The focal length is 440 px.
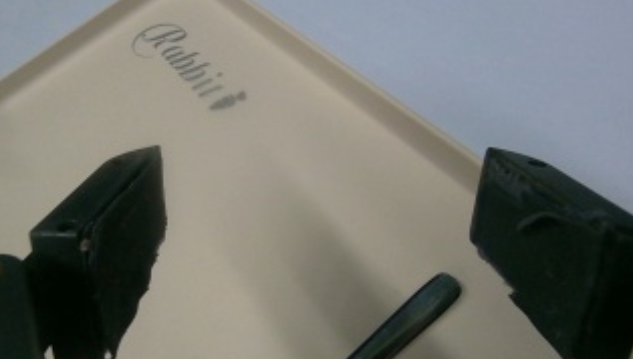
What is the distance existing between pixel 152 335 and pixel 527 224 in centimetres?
13.9

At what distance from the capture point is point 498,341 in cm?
14.4

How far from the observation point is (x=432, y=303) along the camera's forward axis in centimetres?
15.2

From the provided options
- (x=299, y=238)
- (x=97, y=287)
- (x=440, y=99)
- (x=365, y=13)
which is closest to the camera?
(x=97, y=287)

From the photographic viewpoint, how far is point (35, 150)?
230 mm

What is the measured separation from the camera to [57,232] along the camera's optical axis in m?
0.061

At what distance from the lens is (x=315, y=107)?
0.206 m

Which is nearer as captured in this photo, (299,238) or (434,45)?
(299,238)

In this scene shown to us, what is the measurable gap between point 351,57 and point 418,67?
33 millimetres

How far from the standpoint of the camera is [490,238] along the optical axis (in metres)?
0.096

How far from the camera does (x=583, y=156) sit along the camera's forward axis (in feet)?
0.564

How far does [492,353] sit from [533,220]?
0.252ft

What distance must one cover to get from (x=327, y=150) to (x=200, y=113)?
0.072 m

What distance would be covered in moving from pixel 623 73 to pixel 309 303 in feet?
0.514

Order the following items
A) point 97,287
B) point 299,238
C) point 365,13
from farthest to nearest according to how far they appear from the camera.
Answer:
point 365,13, point 299,238, point 97,287

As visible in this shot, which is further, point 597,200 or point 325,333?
point 325,333

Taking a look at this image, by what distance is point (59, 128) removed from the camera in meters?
0.236

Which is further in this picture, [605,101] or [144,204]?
[605,101]

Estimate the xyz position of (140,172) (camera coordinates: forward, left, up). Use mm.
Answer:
(81, 34, 1)

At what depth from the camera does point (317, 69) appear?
214 mm

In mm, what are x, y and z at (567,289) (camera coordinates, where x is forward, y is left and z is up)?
(77, -41, -18)

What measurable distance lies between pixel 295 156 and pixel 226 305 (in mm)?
69

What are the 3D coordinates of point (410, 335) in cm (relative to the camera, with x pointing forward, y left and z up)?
(14.9, -3.0, -5.1)
